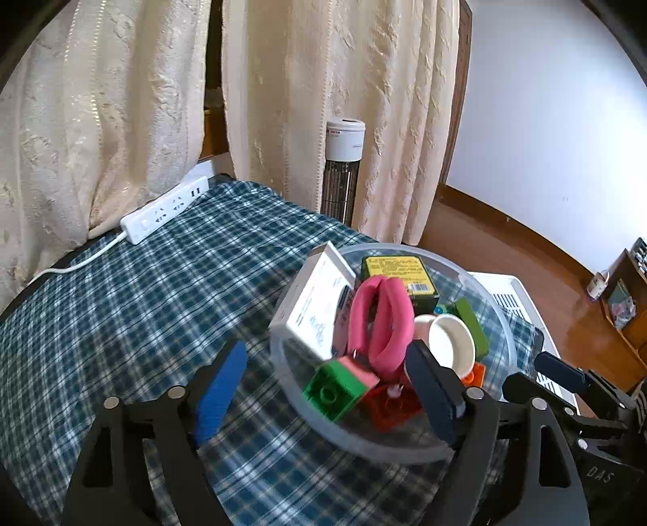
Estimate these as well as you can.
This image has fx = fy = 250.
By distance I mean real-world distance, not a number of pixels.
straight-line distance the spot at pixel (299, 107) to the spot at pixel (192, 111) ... 21.5cm
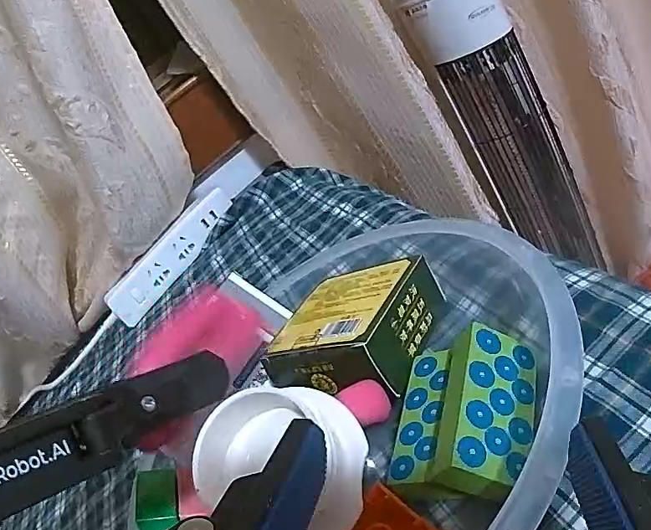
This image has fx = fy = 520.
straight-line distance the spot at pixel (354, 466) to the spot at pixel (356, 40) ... 46.9cm
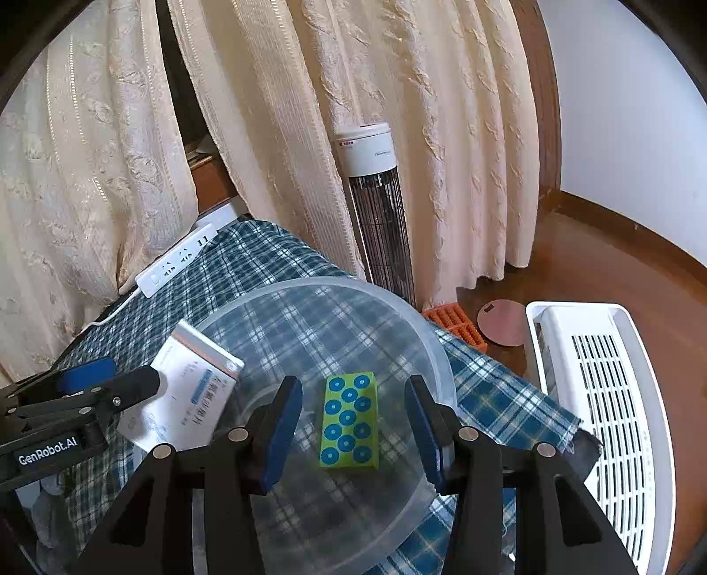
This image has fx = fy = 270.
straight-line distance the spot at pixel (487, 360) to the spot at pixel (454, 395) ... 6.0cm
